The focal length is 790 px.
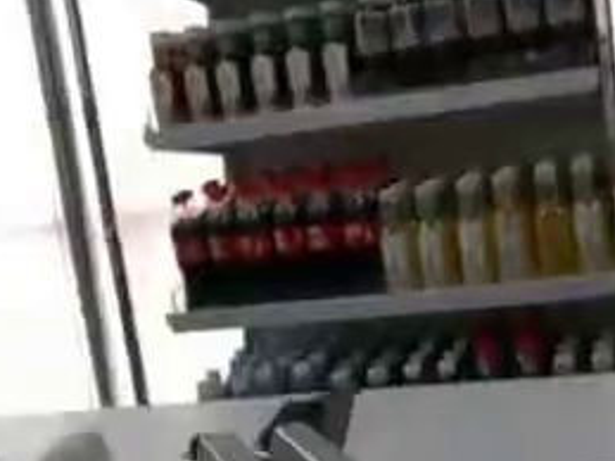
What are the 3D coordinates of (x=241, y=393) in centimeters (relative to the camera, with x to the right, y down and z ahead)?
(-12.1, 31.6, 159.6)

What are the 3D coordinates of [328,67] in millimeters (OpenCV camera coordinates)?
(45, -302, 1499)

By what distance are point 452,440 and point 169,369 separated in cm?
197.8

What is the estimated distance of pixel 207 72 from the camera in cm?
160.6

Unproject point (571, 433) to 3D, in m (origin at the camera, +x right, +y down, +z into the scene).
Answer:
(0.178, 0.139, 0.511)

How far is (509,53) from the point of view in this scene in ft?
4.608

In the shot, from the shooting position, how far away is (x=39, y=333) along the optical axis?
103.26 inches

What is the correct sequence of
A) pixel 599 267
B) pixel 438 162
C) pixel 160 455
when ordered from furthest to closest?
pixel 438 162 → pixel 599 267 → pixel 160 455

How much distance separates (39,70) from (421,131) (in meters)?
1.246

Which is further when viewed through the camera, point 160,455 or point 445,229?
point 445,229

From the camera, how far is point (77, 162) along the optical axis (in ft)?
8.058

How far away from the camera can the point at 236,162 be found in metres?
1.935

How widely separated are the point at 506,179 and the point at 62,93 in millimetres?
1510

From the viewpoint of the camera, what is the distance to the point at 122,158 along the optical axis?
95.56 inches

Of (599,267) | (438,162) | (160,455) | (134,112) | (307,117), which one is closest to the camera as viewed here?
(160,455)

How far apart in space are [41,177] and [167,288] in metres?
0.508

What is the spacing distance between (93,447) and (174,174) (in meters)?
1.720

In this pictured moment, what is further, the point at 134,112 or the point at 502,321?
the point at 134,112

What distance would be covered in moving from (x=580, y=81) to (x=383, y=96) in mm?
362

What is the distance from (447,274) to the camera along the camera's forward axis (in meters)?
1.424

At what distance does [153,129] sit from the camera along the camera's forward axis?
1668mm

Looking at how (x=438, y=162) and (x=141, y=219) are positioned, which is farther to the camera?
(x=141, y=219)

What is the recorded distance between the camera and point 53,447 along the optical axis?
714mm
